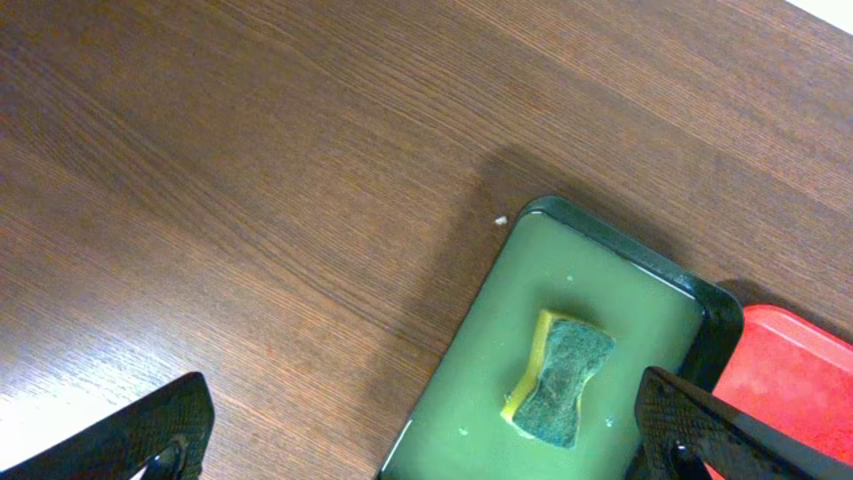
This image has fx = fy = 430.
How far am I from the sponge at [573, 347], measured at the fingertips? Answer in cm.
About 25.9 cm.
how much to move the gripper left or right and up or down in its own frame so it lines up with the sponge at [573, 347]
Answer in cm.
Right: 11.0 cm; down: 14.3 cm.
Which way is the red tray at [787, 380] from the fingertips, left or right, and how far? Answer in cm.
Right: 29.7 cm.
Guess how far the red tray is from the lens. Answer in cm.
About 35.3 cm.
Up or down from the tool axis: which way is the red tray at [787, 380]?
Down.
